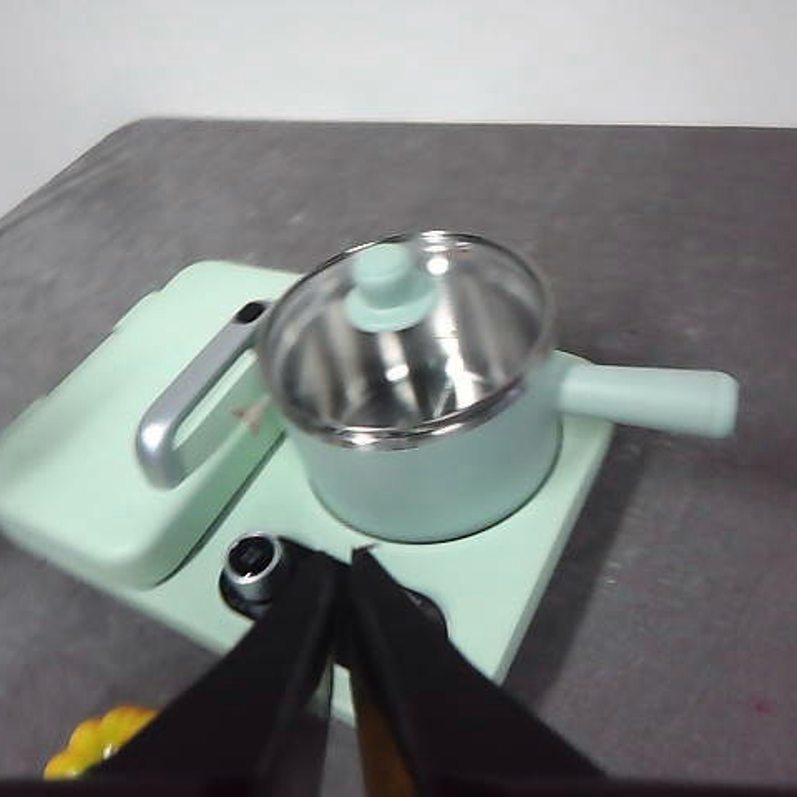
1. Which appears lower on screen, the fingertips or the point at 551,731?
The point at 551,731.
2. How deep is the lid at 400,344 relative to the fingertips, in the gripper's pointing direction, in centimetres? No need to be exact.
29
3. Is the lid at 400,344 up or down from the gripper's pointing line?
down
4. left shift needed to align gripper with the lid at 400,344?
Nope.
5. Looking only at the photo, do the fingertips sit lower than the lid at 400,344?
Yep.
